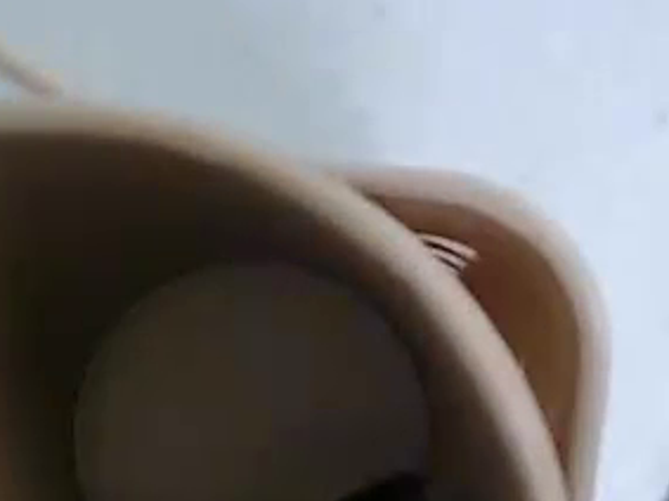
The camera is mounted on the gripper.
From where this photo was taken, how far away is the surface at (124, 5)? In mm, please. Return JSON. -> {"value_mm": 298}
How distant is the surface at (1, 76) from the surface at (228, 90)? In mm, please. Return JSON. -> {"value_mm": 58}
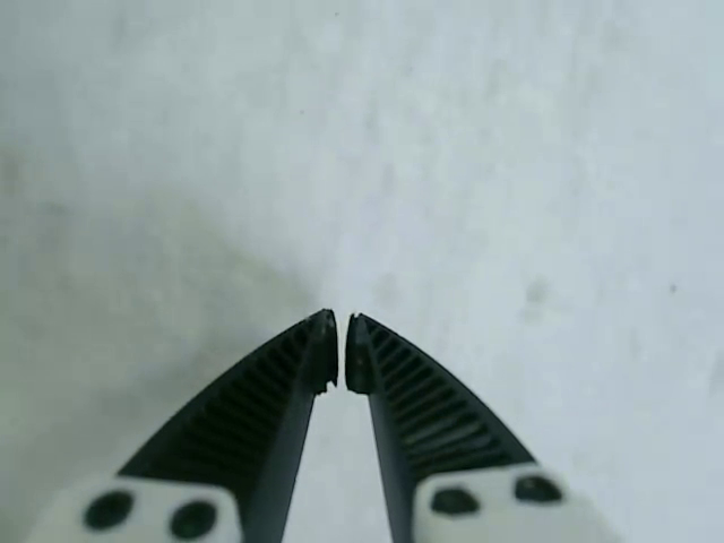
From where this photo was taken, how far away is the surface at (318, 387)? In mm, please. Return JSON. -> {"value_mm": 121}
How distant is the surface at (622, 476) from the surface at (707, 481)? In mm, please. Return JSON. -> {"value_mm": 51}
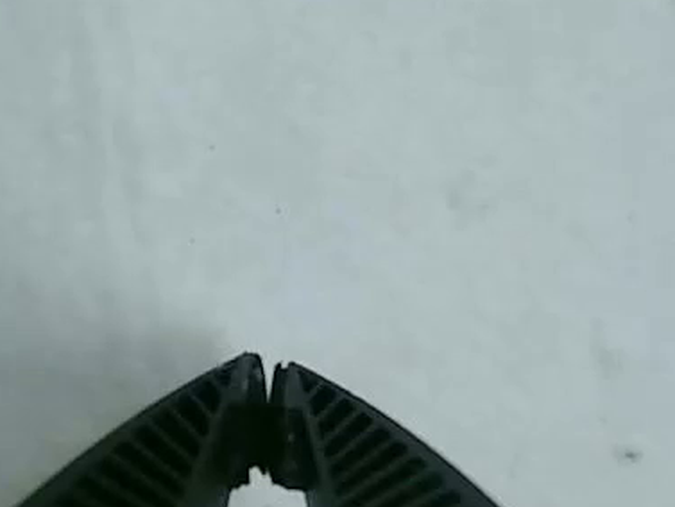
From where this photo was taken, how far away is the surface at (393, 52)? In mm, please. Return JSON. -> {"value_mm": 161}
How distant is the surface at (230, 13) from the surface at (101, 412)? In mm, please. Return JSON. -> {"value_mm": 76}
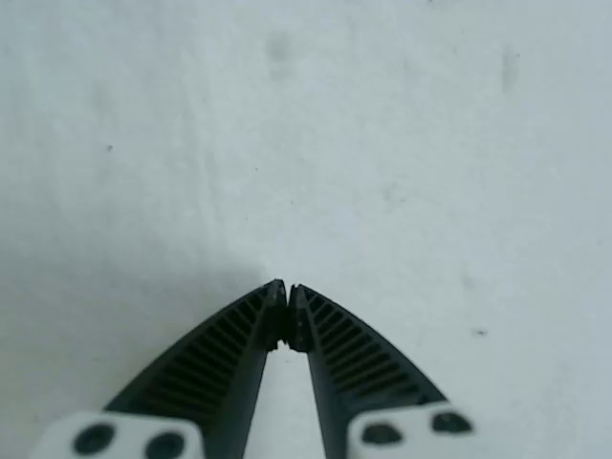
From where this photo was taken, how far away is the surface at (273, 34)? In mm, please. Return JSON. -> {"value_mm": 163}
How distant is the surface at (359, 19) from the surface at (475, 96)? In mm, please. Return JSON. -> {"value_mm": 66}
